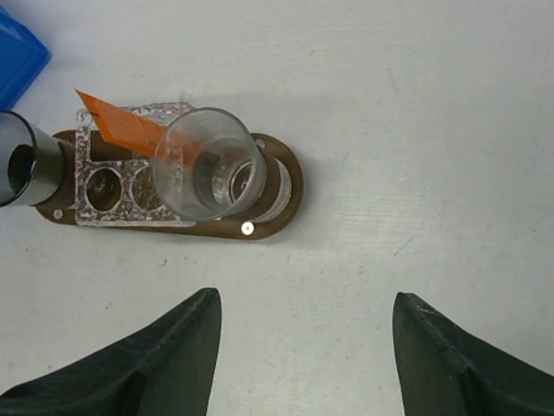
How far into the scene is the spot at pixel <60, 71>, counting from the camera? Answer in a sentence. The spot at pixel <60, 71> sits 23.3in from the camera.
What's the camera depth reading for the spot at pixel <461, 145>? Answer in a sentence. The camera sees the spot at pixel <461, 145> at a depth of 17.1in.
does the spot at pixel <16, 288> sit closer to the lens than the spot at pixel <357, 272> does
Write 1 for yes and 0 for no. 0
